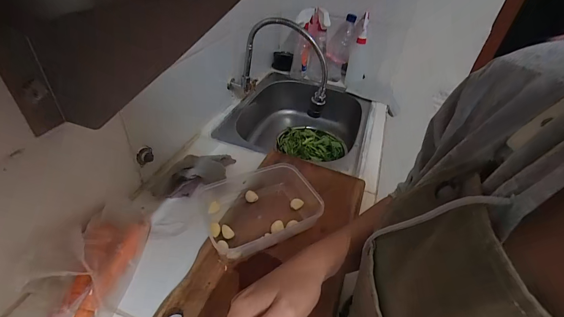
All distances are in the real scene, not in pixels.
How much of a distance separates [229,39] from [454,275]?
739mm

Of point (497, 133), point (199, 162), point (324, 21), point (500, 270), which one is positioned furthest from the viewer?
point (324, 21)

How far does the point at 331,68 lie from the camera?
3.432 feet

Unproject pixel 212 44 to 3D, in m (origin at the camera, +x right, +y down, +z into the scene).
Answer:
(-0.195, -0.319, 0.787)

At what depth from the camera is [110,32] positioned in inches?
11.29

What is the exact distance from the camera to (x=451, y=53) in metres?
1.108

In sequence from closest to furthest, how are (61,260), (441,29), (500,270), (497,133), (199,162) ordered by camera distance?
(500,270) < (497,133) < (61,260) < (199,162) < (441,29)

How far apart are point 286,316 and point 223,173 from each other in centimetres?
39.6

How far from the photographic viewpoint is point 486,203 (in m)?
0.180

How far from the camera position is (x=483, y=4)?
1038mm

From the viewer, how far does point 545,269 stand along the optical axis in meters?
0.166

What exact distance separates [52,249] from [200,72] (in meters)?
0.754

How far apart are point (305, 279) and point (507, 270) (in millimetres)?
166

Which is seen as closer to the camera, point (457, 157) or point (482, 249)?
point (482, 249)

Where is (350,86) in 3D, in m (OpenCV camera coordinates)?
(0.251, -0.264, 1.032)

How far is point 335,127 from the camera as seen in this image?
3.663 feet

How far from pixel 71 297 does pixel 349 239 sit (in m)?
0.388

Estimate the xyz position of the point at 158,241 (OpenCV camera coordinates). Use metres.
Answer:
(-0.213, 0.144, 0.486)

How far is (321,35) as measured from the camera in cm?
96.7

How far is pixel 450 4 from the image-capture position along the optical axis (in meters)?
0.994

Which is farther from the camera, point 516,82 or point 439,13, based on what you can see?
point 439,13

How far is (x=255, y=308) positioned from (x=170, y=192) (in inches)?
15.78

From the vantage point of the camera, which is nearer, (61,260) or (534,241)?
(534,241)
